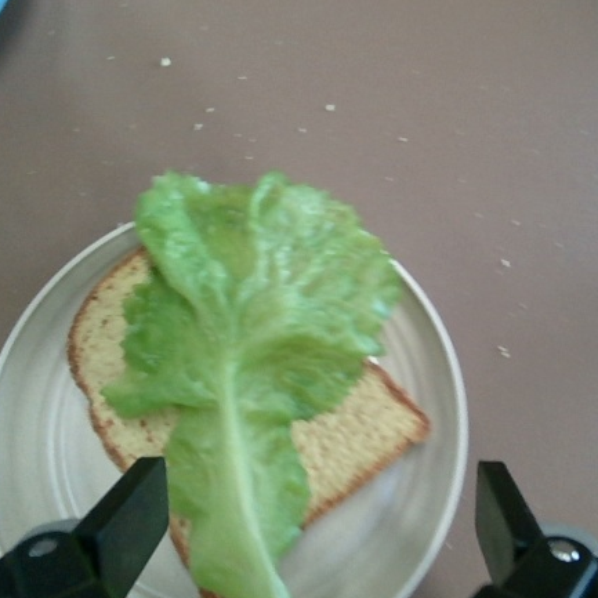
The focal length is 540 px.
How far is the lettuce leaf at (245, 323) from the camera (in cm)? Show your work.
Actual span ~ 14.1 cm
Edges: (189, 518), (288, 180)
Span in pixels = sqrt((288 - 189)**2 + (518 - 180)**2) = 352 px
Depth = focal length * actual span / span in pixels = 540 * 14.1 / 352 = 21.6 cm
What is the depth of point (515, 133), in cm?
30.6
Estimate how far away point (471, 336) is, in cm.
27.0
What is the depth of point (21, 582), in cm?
9.6
